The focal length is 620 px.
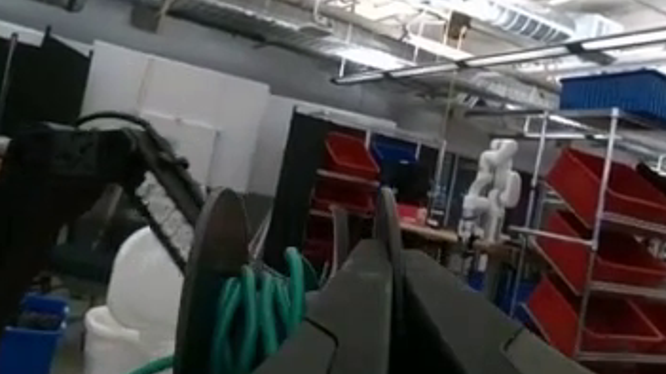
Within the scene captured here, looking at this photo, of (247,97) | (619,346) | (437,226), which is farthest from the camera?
(247,97)

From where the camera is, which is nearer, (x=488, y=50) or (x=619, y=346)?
(x=619, y=346)

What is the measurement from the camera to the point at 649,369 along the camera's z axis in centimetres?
316.1

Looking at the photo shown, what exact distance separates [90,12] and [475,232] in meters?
3.720

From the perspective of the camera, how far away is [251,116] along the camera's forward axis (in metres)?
5.008

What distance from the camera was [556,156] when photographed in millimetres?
3298

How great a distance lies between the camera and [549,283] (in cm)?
306.4

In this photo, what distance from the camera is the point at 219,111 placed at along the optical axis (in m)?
4.902

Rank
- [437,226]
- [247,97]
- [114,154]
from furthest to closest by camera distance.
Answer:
[247,97], [437,226], [114,154]

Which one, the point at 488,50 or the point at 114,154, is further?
the point at 488,50

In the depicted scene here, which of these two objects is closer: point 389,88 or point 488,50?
point 488,50

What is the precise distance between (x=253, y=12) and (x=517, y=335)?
537.7 cm

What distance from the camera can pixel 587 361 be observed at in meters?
2.880

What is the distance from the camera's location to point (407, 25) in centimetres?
537.2

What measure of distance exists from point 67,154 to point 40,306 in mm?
1835

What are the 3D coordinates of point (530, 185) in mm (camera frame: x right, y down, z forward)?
(1080, -13, 3351)

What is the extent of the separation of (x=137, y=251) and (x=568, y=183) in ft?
7.005

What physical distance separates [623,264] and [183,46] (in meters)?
3.963

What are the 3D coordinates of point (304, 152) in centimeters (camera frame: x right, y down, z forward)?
(-21.9, -26.8, 474.0)

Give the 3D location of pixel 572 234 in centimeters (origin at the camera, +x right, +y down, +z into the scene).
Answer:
(115.4, 22.7, 295.7)

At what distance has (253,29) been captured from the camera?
5.447 metres

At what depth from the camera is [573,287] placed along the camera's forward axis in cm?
287.0

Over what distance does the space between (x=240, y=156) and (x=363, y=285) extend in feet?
16.150
